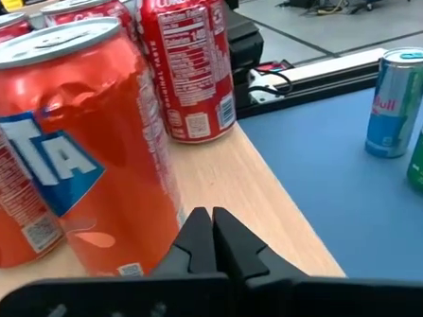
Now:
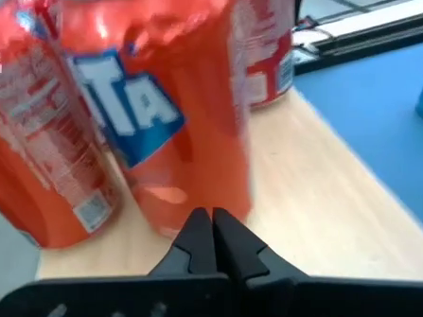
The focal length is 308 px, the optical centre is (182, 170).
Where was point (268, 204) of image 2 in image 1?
hidden
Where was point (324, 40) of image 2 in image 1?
[283, 83]
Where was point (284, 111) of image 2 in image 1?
[227, 145]
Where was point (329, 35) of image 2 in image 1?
[287, 79]
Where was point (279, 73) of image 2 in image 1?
[220, 112]
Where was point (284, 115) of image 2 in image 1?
[227, 149]
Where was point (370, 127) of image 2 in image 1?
[324, 161]
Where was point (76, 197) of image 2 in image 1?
[24, 218]
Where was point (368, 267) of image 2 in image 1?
hidden
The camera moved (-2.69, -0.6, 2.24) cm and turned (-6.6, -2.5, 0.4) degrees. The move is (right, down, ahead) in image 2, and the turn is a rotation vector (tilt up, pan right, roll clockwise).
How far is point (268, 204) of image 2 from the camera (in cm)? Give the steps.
Same point in image 1: hidden, so can't triangulate
Depth by eye ≈ 16.8 cm
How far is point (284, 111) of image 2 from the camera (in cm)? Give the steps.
Same point in image 1: (227, 145)
Lens distortion: small
Corrected for the turn = (227, 145) rotated by (6.6, 2.5, -0.4) degrees = (241, 108)
Shift in x = 241 - 284 = -43 px
Pixels from centre = 241 - 182 = 59 px
Depth = (focal length × move right - pixels from centre × move ahead) / shift = (308 × (-2.69) - 59 × 2.24) / (-43) = (-828.52 - 132.16) / (-43) = -960.68 / (-43) = 22.3 cm
